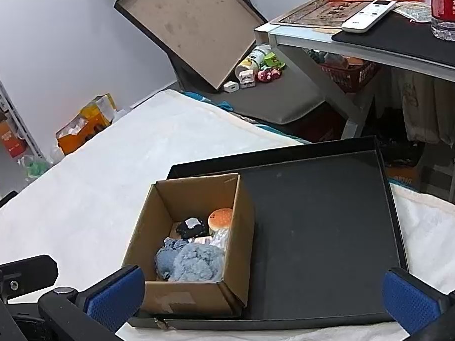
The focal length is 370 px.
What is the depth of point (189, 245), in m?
0.507
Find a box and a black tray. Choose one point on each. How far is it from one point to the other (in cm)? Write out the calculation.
Box: at (173, 200), depth ≈ 62.6 cm
Black tray: at (328, 238), depth ≈ 56.8 cm
Offset in the image plane ≈ 26.2 cm
Depth offset = 62.6 - 56.8 = 5.8 cm
Total distance = √(offset in the image plane² + depth offset²) = √(26.2² + 5.8²) = 26.8 cm
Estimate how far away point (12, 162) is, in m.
2.051
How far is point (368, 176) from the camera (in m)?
0.640
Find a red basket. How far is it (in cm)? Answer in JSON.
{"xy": [353, 76], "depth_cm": 87.4}
